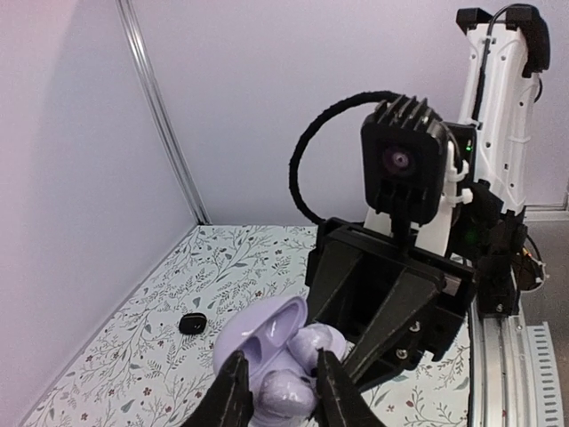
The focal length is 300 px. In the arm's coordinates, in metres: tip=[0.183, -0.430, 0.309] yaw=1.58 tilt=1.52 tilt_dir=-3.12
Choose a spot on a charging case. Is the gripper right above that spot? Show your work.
Charging case: pixel (260, 331)
Where the gripper would land: (286, 371)
Offset right in the image ≈ -0.007 m
Offset up in the image ≈ 0.010 m
Image right, in the arm's axes = (cos(yaw), sin(yaw)) = (cos(1.58), sin(1.58)) = (-0.009, 1.000)
Image up, in the arm's axes = (-sin(yaw), cos(yaw)) = (-1.000, -0.009)
Move = offset right × image right + offset up × image up = -0.007 × (-0.009, 1.000) + 0.010 × (-1.000, -0.009) = (-0.010, -0.007) m
New position = tip + move = (0.183, -0.430) + (-0.010, -0.007) = (0.173, -0.437) m
Distance to move = √((-0.010)² + (-0.007)²) = 0.012 m
Lined up (within 0.02 m)? 0.012 < 0.02, so yes
